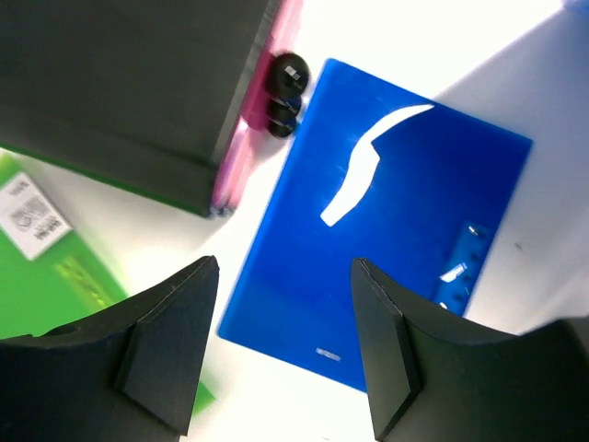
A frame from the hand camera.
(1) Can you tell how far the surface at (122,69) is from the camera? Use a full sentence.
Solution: The surface at (122,69) appears at a camera distance of 182 millimeters.
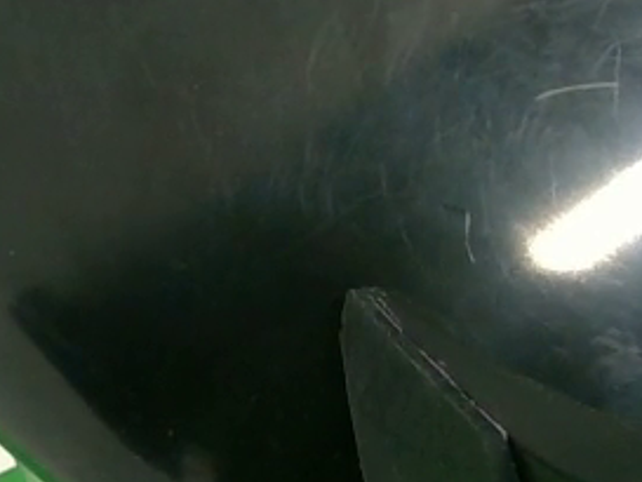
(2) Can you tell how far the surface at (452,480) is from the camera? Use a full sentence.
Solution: The surface at (452,480) appears at a camera distance of 100 millimeters.
